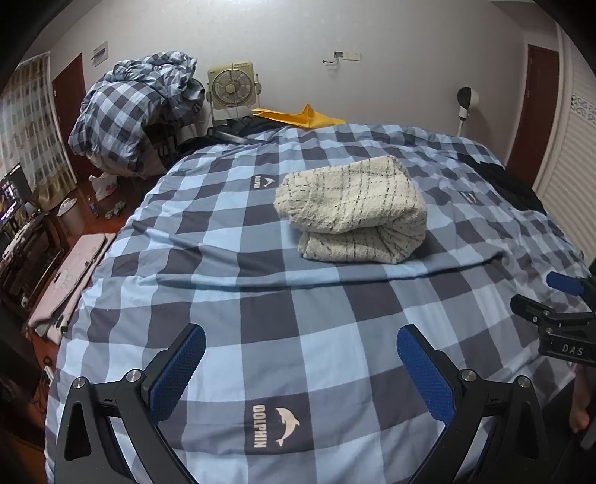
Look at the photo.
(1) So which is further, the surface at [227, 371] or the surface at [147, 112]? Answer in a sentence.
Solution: Out of the surface at [227, 371] and the surface at [147, 112], the one further from the camera is the surface at [147, 112].
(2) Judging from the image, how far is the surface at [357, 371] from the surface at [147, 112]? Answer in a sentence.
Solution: The surface at [357, 371] and the surface at [147, 112] are 143.6 cm apart.
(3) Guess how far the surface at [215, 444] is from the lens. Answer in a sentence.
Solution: The surface at [215, 444] appears at a camera distance of 18.3 cm.
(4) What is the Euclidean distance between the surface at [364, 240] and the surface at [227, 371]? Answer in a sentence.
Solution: The actual distance between the surface at [364, 240] and the surface at [227, 371] is close to 28.1 cm.
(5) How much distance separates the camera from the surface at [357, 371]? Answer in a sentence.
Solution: Measured from the camera, the surface at [357, 371] is 24.9 cm away.
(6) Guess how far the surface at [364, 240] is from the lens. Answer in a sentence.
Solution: From the viewpoint of this photo, the surface at [364, 240] is 36.3 cm away.
